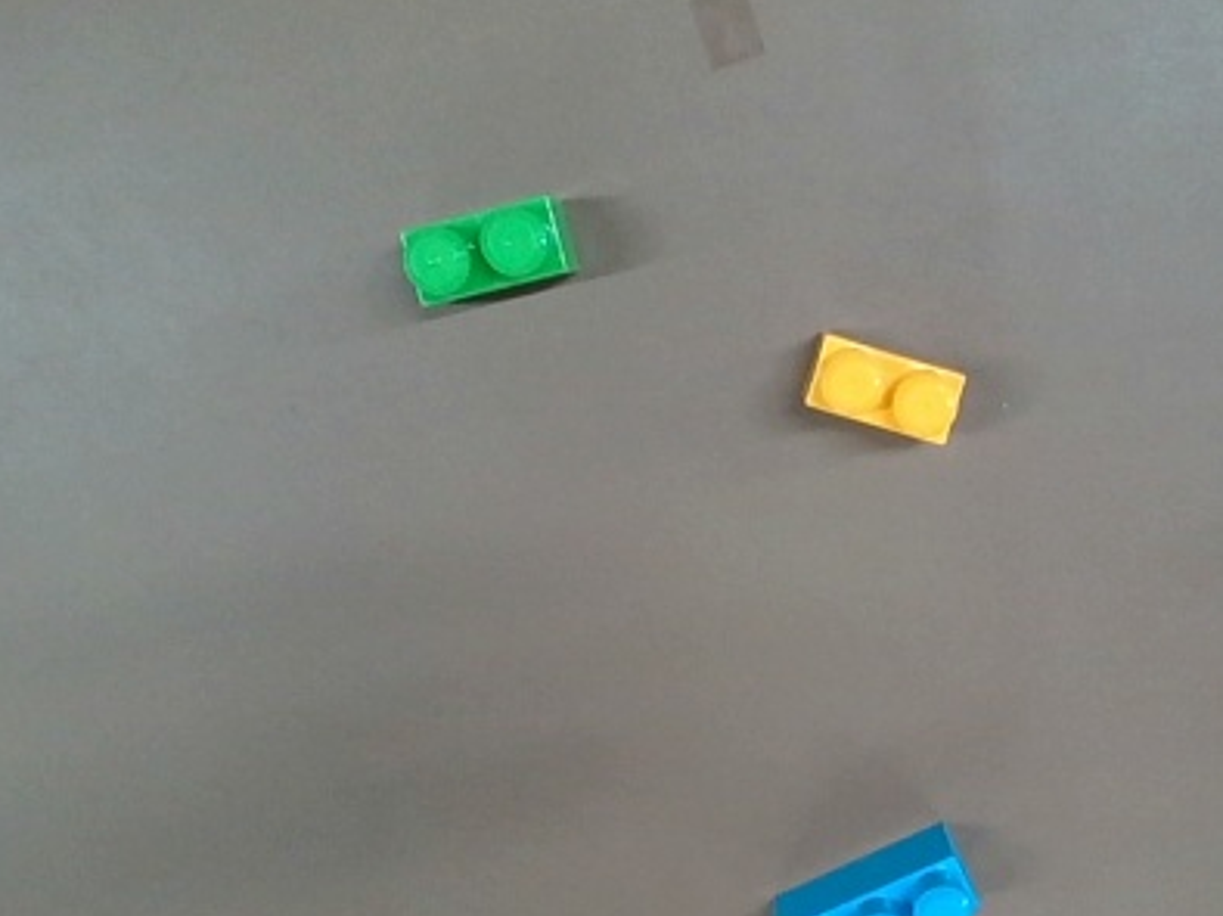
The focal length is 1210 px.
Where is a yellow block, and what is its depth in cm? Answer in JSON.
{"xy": [870, 386], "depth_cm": 49.7}
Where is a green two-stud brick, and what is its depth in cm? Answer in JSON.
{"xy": [510, 246], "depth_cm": 47.0}
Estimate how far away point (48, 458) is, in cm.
53.9
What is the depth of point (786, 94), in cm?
50.7
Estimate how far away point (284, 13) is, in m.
0.494
